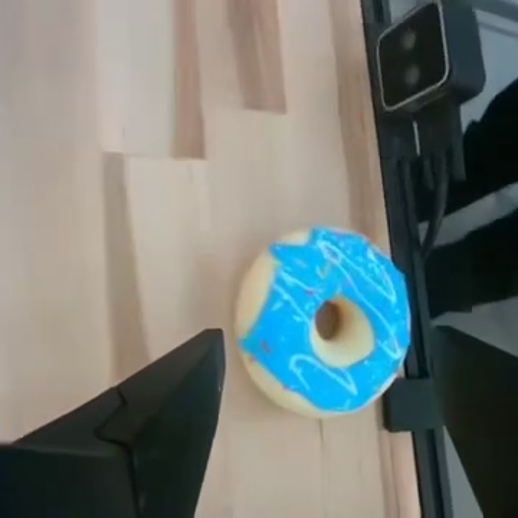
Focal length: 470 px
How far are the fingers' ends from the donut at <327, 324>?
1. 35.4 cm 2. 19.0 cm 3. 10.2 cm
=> 3
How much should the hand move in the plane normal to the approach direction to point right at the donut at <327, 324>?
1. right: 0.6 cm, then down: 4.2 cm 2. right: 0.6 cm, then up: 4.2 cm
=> 1
